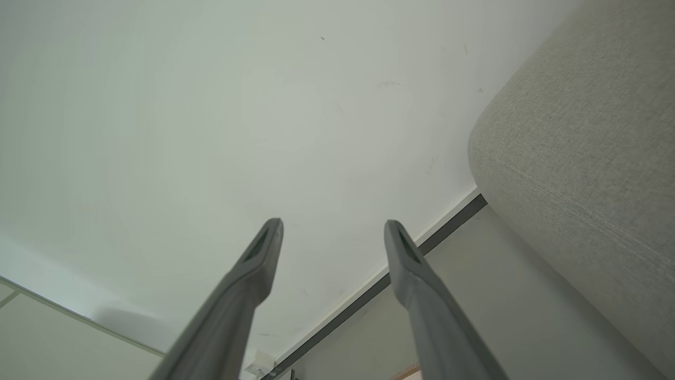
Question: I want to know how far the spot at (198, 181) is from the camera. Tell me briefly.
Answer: The camera is separated from the spot at (198, 181) by 26.4 inches.

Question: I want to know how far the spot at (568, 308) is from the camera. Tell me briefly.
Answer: The camera is separated from the spot at (568, 308) by 17.2 inches.

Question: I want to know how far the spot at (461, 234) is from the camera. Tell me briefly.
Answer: The camera is separated from the spot at (461, 234) by 28.8 inches.

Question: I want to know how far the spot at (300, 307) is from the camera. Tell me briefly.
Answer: The camera is separated from the spot at (300, 307) by 35.8 inches.

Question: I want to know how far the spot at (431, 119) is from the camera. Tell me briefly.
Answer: The camera is separated from the spot at (431, 119) by 23.6 inches.

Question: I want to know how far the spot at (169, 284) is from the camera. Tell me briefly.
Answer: The camera is separated from the spot at (169, 284) by 33.4 inches.

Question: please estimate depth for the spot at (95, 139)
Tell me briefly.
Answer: Along the camera's viewing axis, the spot at (95, 139) is 24.0 inches out.

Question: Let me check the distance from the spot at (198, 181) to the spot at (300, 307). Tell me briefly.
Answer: Taking depth into account, the spot at (198, 181) and the spot at (300, 307) are 21.1 inches apart.

